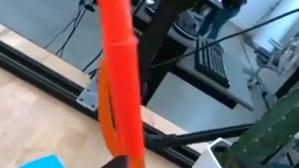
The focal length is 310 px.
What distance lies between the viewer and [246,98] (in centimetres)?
122.6

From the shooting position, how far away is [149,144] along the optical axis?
0.731m

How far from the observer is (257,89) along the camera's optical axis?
496.4cm

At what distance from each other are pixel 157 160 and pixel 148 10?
0.645 m

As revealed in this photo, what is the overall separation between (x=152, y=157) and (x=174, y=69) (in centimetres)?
52.4

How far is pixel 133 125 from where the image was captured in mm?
118

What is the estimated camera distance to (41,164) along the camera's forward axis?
0.515 meters

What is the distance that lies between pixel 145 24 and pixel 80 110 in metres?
0.528

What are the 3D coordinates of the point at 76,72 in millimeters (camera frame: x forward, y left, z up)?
(843, 200, 31)

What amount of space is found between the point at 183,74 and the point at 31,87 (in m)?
0.633

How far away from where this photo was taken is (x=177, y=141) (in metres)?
0.723

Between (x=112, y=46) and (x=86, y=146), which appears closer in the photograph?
(x=112, y=46)

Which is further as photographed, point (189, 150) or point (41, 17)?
point (41, 17)

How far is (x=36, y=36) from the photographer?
2.739m

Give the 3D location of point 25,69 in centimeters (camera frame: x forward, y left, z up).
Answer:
(71.7, 28.7, 3.3)

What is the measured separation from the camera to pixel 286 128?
53.7 centimetres

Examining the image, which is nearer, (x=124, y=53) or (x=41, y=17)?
(x=124, y=53)

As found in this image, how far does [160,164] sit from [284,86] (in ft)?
14.275

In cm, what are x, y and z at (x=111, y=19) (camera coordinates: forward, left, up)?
(10.2, 1.3, 2.1)

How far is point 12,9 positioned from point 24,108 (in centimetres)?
260.8

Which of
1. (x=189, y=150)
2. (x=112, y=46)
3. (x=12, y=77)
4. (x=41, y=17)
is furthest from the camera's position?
(x=41, y=17)

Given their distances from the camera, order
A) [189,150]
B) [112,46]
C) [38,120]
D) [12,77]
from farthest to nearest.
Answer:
1. [189,150]
2. [12,77]
3. [38,120]
4. [112,46]

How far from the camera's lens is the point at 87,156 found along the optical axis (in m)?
0.610
